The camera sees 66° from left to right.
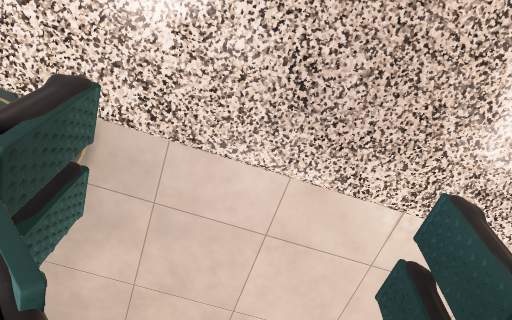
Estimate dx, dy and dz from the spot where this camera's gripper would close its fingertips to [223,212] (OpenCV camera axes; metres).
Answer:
(-0.124, 0.186, 1.375)

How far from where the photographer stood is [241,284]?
1.679 metres

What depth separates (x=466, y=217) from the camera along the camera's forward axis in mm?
118

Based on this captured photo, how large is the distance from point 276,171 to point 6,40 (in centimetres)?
30.6

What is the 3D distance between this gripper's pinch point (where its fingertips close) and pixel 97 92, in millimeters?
61

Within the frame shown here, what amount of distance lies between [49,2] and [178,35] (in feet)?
0.406

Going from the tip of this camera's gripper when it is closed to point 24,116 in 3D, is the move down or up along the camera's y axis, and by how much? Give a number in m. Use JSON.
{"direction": "up", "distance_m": 0.024}

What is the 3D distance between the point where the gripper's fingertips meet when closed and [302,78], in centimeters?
28.2

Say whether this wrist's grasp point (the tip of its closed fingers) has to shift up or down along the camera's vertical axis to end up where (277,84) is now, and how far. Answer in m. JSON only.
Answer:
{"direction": "up", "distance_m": 0.091}

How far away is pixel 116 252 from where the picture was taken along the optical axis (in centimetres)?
162.7

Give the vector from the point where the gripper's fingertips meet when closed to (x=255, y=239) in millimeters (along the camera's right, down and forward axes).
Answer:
(-2, 300, 1429)

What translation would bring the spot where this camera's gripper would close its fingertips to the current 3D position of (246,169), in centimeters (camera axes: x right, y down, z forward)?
(-3.4, 1.9, 128.4)

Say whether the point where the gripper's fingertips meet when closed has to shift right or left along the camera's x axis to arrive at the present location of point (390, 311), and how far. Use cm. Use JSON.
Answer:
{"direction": "right", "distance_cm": 4.7}

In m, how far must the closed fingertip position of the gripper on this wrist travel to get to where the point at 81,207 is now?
0.060

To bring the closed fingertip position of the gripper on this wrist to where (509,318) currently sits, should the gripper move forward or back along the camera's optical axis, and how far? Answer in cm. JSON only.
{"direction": "back", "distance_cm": 4.3}

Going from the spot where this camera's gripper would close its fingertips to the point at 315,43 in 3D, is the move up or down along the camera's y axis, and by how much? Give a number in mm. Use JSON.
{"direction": "up", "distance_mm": 127}

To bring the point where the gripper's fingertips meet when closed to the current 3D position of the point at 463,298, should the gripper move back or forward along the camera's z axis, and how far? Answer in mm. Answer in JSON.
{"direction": "back", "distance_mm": 29}

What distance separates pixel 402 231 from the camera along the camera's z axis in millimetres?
1515

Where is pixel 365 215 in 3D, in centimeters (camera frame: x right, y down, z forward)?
(41.3, 20.9, 148.8)

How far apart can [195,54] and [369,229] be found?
50.67 inches
